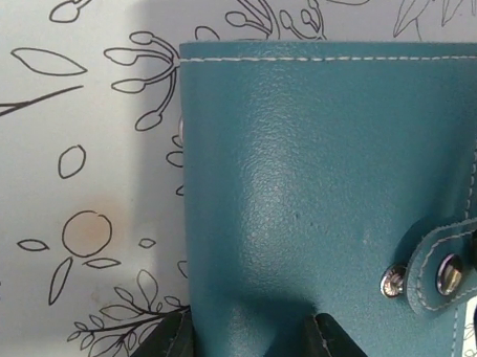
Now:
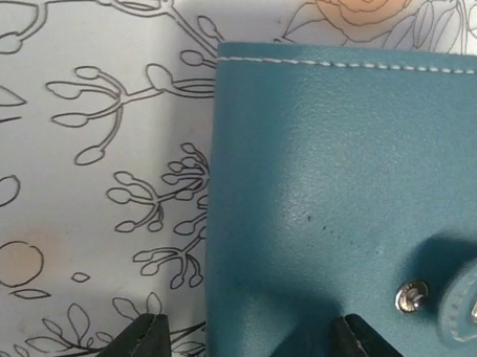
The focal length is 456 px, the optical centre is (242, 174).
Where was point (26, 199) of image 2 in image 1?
[92, 168]
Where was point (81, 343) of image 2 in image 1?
[151, 309]
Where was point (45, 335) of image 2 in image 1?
[118, 303]
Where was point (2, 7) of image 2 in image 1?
out of view
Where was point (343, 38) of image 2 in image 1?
out of view
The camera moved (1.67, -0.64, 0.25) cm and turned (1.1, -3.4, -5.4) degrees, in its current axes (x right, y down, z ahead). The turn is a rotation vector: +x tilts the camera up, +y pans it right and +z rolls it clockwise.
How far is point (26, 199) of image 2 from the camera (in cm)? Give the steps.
Same point in image 1: (92, 168)
Lens distortion: small
Without the rotation = (92, 168) rotated by (-1.1, 3.4, 5.4) degrees = (122, 164)
Parallax in x = 122 - 26 = 96 px
Pixels from centre = 122 - 242 = -120 px
Depth = (focal length * move right - pixels from centre * move ahead) / parallax = (456 * 1.67 - (-120) * 0.25) / 96 = (761.52 - (-30)) / 96 = 791.52 / 96 = 8.2 cm
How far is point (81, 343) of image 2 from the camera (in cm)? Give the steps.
Same point in image 1: (151, 309)
Lens distortion: small
Without the rotation = (151, 309) rotated by (-1.1, 3.4, 5.4) degrees = (166, 309)
Parallax in x = 166 - 81 = 85 px
Pixels from centre = 166 - 242 = -76 px
Depth = (focal length * move right - pixels from centre * move ahead) / parallax = (456 * 1.67 - (-76) * 0.25) / 85 = (761.52 - (-19)) / 85 = 780.52 / 85 = 9.2 cm
